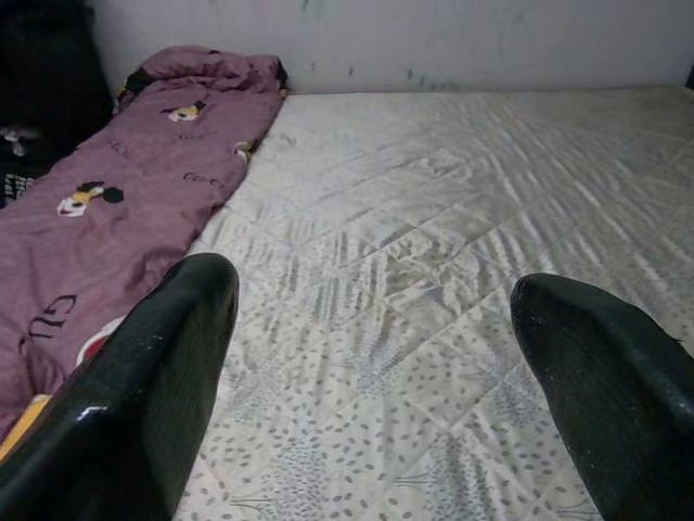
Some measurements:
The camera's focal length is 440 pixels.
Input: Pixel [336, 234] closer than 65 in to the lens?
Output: Yes
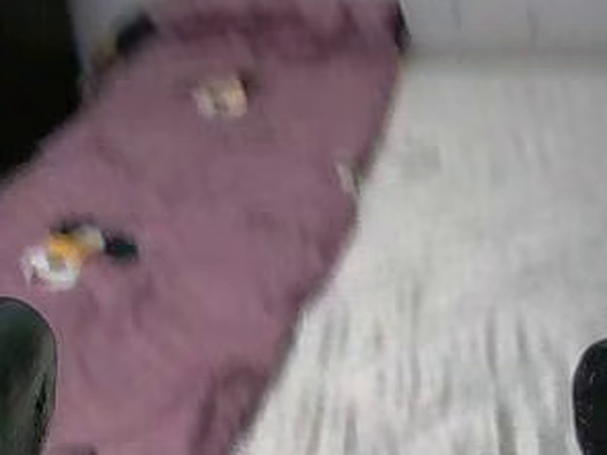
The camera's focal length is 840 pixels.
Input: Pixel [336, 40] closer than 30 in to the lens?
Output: No
